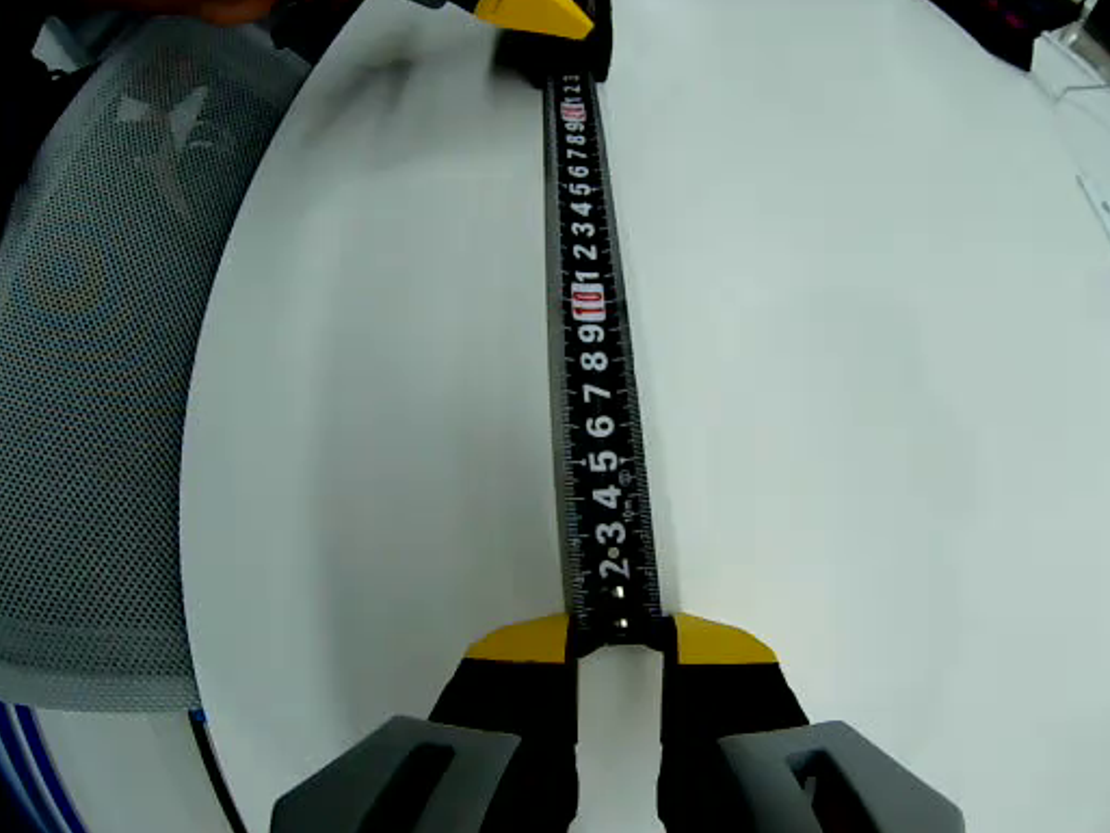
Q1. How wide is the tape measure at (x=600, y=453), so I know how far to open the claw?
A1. 2.3 cm.

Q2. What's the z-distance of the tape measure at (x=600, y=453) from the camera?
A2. 11.9 cm.

